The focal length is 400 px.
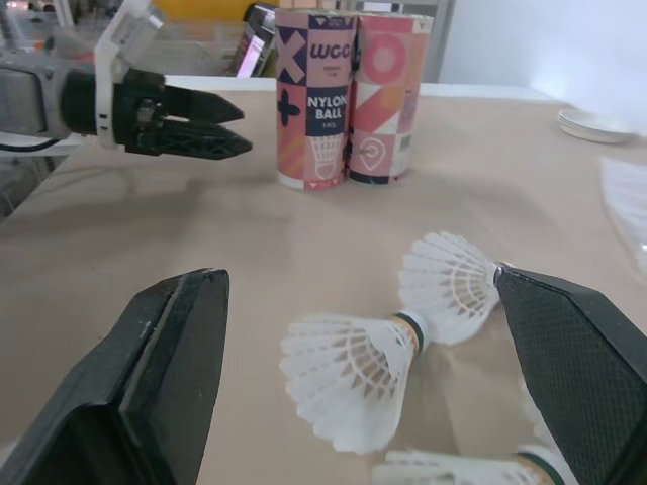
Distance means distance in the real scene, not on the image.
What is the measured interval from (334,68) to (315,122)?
0.047m

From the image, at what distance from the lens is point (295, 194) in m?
0.368

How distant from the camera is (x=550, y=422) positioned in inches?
3.11

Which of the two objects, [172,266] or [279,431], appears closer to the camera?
[279,431]

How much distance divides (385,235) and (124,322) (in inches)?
10.44

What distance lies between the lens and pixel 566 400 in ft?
0.242

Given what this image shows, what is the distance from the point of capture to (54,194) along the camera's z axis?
13.46 inches

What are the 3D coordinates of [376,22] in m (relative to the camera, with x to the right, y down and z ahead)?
(0.043, -0.183, 0.324)

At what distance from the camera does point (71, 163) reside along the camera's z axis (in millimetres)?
396

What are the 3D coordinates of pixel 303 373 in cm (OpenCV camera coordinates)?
(-1.0, 6.0, 18.4)

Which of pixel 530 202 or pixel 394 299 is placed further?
pixel 530 202

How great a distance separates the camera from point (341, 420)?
17.0 centimetres

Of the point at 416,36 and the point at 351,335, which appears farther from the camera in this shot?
the point at 416,36

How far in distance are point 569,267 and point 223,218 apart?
273mm

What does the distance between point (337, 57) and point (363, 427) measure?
28.2 centimetres

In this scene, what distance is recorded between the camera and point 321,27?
0.308 m

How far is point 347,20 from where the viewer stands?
12.43 inches

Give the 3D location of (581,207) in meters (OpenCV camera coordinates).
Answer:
(0.250, -0.036, 0.380)

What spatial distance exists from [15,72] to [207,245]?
182 mm

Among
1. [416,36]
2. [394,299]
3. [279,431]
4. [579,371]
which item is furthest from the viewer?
[416,36]

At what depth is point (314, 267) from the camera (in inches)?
10.92

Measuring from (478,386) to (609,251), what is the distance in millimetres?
205

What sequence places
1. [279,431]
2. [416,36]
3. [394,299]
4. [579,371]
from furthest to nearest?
[416,36] → [394,299] → [279,431] → [579,371]
